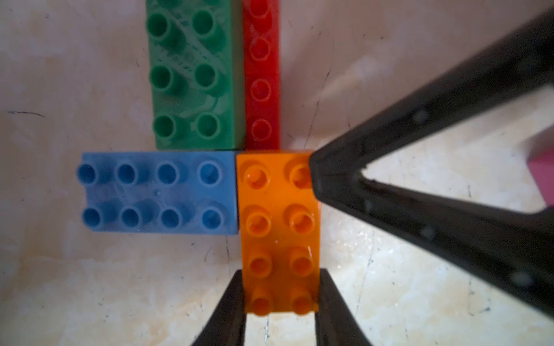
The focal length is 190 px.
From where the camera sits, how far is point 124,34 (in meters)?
0.108

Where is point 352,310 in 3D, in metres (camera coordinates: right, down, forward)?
(0.045, 0.080, 0.119)

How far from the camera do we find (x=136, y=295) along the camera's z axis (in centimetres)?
12.5

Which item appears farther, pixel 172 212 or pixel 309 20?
pixel 309 20

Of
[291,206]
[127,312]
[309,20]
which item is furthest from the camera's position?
[127,312]

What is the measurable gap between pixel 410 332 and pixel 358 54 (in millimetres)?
156

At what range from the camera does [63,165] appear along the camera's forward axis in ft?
0.386

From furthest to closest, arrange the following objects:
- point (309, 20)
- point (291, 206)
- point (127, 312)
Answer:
1. point (127, 312)
2. point (309, 20)
3. point (291, 206)

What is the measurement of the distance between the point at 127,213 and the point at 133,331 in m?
0.107

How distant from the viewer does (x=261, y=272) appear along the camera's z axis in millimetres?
76

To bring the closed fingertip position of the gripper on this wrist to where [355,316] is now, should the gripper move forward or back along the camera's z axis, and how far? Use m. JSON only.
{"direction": "forward", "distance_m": 0.024}

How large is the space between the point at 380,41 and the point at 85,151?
6.98 inches

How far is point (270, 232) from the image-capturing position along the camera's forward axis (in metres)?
0.075

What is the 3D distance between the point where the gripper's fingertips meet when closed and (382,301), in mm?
70

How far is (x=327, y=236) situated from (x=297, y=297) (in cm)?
4.4

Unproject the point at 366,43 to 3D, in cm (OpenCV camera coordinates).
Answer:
(4.5, -6.3, 10.2)

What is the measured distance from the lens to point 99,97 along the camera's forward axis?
0.368ft

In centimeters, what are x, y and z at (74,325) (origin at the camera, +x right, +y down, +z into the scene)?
(-13.7, 9.7, 13.0)

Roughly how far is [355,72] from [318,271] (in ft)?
0.310

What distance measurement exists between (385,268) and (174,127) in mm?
131

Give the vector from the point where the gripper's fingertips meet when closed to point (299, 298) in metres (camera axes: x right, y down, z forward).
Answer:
(0.008, -0.003, -0.017)

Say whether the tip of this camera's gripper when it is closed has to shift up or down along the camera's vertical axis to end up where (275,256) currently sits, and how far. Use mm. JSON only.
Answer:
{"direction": "up", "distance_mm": 19}

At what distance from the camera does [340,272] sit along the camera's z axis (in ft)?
0.384

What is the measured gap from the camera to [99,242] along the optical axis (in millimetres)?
122

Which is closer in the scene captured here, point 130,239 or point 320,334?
point 320,334

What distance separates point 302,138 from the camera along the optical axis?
10.9cm

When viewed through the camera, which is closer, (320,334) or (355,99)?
(320,334)
